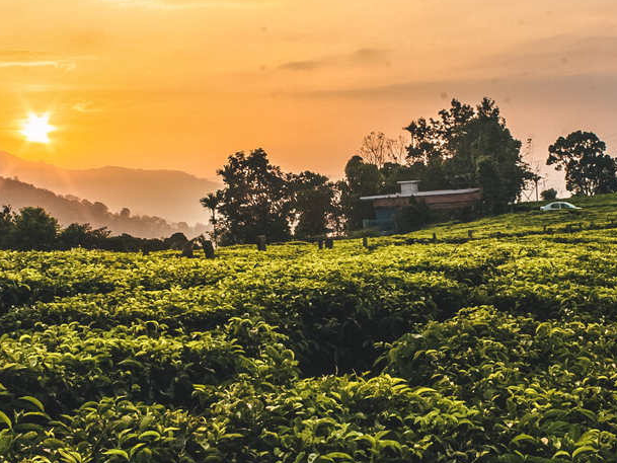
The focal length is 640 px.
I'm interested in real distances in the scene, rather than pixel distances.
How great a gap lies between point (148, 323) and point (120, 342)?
0.77 m

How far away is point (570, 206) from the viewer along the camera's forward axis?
38.3 meters

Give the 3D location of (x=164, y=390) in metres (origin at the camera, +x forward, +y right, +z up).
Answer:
(4.56, -0.99, -1.10)

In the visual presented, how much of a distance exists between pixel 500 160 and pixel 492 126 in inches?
298

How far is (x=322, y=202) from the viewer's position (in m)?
58.8

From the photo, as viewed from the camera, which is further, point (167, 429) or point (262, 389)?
point (262, 389)

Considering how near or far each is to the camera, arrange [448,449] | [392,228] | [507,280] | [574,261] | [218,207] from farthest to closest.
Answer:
[218,207] > [392,228] > [574,261] > [507,280] > [448,449]

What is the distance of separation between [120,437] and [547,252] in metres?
9.20

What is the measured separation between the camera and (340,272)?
7.67 meters

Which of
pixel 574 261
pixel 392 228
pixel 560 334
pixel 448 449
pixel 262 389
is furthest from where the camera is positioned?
pixel 392 228

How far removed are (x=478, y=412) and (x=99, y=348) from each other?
8.74ft

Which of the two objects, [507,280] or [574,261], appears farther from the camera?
[574,261]

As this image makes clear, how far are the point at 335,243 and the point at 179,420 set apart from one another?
51.6 ft

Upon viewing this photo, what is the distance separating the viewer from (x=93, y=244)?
24.5 meters

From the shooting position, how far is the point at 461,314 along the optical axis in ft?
19.9

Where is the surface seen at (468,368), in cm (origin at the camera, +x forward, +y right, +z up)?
(463, 117, -100)

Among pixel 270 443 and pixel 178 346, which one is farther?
pixel 178 346

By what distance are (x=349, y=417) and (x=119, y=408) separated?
1.40m

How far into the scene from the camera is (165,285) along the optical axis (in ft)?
25.3

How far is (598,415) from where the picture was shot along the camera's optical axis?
376cm

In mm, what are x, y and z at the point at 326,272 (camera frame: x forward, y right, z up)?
(7778, 229, -490)

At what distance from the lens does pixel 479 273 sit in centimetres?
838

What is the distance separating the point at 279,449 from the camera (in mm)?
3490
